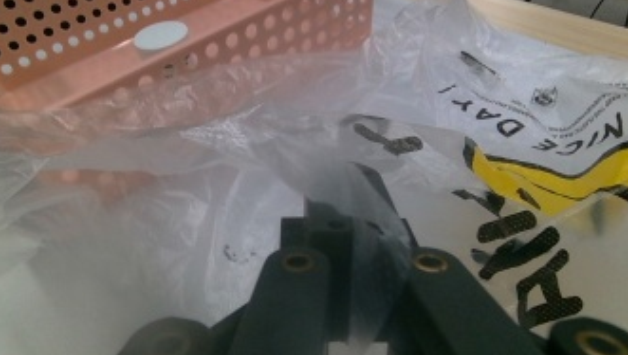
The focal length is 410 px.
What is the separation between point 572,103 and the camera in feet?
0.89

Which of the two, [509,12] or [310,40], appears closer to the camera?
[310,40]

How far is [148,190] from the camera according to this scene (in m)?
0.26

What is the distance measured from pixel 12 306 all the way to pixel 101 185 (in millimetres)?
79

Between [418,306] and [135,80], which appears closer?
[418,306]

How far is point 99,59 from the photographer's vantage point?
1.248 ft

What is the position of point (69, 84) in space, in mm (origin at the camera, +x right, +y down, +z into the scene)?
(-218, -83, 357)

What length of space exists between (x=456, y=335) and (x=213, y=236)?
0.19m

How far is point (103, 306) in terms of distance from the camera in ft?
0.70

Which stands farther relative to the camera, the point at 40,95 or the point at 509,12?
the point at 509,12

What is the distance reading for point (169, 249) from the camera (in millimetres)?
230

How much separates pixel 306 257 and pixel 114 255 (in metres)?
0.20

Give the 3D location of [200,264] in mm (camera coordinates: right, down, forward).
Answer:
(-61, 47, 221)

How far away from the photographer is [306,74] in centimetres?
29.9

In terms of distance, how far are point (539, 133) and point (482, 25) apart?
0.393 feet

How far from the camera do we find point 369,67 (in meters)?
0.31

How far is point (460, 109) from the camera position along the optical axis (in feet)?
0.93

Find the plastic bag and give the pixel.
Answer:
[298,133]
